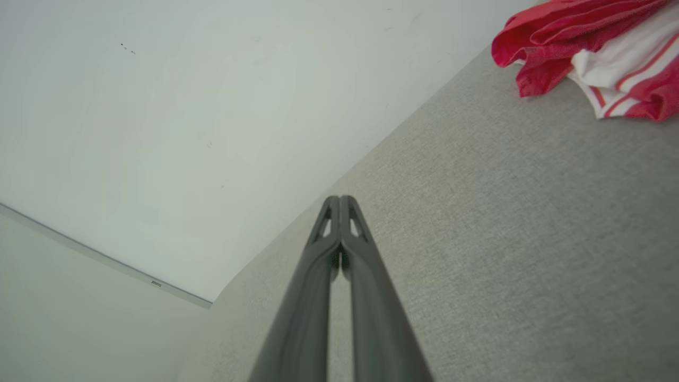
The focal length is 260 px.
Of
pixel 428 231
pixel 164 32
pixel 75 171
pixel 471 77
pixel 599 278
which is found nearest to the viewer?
pixel 599 278

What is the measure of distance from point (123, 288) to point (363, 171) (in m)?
1.11

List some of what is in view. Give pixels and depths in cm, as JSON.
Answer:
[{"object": "garment", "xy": [590, 45], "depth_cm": 18.6}]

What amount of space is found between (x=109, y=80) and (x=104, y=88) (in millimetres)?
30

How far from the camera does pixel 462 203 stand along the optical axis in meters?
0.22

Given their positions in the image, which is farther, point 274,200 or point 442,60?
point 274,200

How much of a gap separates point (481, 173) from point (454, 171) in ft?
0.09

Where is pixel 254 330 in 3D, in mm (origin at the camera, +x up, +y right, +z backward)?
(-217, -128, -393)

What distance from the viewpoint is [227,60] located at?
579 millimetres

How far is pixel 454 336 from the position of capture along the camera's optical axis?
0.17 meters

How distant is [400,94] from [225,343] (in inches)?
24.54

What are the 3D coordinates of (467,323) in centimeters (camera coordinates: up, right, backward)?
(-9.0, 8.6, -16.9)

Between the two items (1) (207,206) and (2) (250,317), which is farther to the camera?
(1) (207,206)

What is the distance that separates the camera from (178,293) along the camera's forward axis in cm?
109.7

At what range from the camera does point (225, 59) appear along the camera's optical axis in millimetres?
578

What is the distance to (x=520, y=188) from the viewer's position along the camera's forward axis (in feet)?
0.63

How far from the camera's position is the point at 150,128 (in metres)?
0.68

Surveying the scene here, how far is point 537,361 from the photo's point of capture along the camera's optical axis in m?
0.13
